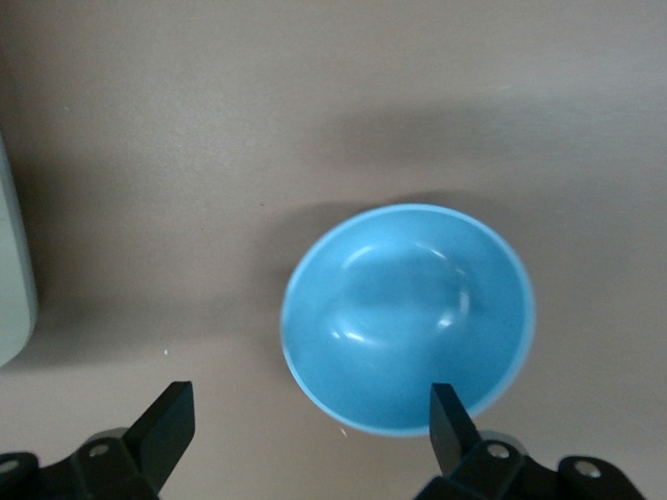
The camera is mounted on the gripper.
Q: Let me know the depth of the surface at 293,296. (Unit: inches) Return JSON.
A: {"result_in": 9}
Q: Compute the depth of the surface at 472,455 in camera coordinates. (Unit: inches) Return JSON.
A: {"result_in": 4}
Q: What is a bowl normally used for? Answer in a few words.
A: Holding food or liquids
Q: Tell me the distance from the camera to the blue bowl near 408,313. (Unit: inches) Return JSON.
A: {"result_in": 10}
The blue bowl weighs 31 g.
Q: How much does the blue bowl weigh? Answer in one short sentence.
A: The blue bowl weighs 31 g.
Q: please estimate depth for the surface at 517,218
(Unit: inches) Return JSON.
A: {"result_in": 10}
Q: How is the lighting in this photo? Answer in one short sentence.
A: The lighting is fairly dim and uneven, with soft shadows on the surface.
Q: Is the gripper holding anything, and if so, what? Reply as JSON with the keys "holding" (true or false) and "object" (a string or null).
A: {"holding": false, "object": null}
